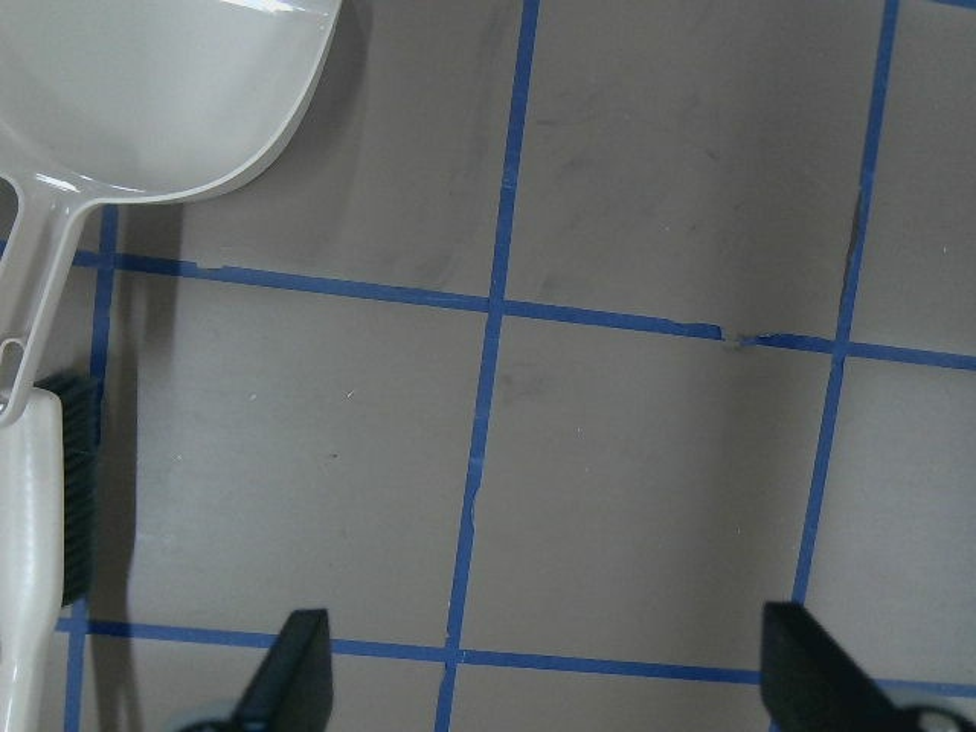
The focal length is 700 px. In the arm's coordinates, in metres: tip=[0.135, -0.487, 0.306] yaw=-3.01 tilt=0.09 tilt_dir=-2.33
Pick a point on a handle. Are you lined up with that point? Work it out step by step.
Handle: pixel (41, 243)
Going straight down, the gripper lands at: (477, 438)
Error right in the picture ≈ -0.231 m
Error up in the picture ≈ 0.119 m
Picture right, in the arm's axes = (cos(yaw), sin(yaw)) = (cos(-3.01), sin(-3.01)) = (-0.991, -0.131)
Picture up, in the arm's axes = (-sin(yaw), cos(yaw)) = (0.131, -0.991)
Move = error right * picture right + error up * picture up = -0.231 * (-0.991, -0.131) + 0.119 * (0.131, -0.991) = (0.245, -0.088) m
Target = tip + move = (0.135, -0.487) + (0.245, -0.088) = (0.380, -0.575) m
Distance to move = sqrt(0.245^2 + (-0.088)^2) = 0.260 m
Lined up (within 0.02 m)? 0.260 >= 0.02, so no
